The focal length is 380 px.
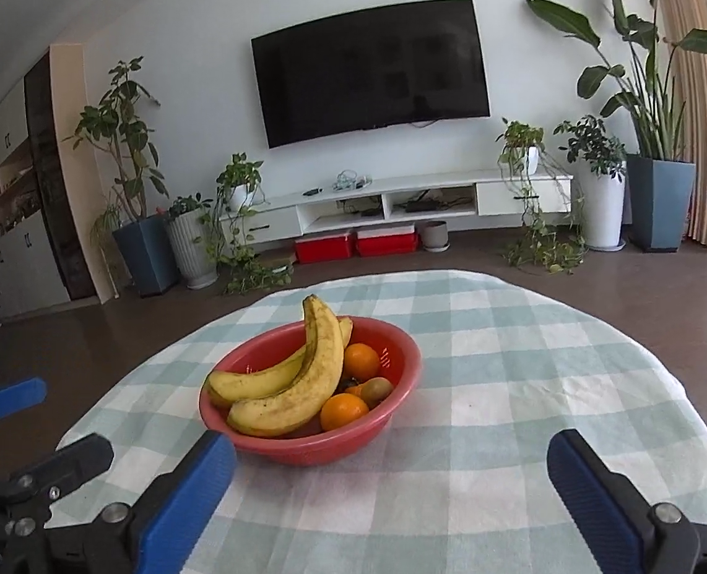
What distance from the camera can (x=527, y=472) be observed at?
0.229 m

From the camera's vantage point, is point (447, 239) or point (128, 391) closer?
point (128, 391)

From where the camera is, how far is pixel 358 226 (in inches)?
89.46

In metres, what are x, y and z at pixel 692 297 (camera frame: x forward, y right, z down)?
(1.195, 1.502, 0.000)

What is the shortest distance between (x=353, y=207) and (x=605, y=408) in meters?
2.156

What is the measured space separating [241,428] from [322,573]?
4.50 inches

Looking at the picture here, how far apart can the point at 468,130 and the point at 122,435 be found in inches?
86.85

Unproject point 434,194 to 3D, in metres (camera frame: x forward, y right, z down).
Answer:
(2.173, 0.472, -0.555)

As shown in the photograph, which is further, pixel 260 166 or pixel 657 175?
pixel 260 166

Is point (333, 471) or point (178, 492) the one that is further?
point (333, 471)

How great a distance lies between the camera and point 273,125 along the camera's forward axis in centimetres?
218.5

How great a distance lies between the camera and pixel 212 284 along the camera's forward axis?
2.389m

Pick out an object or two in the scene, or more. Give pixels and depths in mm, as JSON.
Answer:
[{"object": "small green-brown fruit", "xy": [376, 389], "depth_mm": 284}, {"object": "TV", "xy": [369, 68], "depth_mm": 1949}, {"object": "red bowl", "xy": [401, 353], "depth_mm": 327}, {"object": "green-and-white checked cloth", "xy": [450, 513], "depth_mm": 215}]

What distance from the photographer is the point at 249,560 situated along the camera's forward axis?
0.204 metres

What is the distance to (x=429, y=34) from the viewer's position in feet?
5.883

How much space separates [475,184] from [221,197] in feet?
4.934

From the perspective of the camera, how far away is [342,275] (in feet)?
6.775

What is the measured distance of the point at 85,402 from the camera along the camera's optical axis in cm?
138.7
